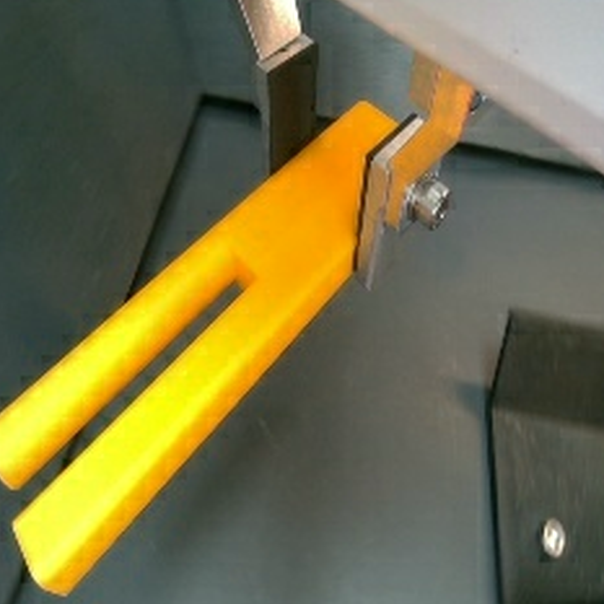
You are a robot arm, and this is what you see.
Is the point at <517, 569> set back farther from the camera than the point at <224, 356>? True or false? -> true
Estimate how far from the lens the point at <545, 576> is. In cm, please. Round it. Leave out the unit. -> 18
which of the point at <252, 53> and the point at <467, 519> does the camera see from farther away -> point at <467, 519>
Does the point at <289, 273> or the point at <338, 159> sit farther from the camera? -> point at <338, 159>
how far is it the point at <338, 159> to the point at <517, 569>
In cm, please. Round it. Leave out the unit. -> 16
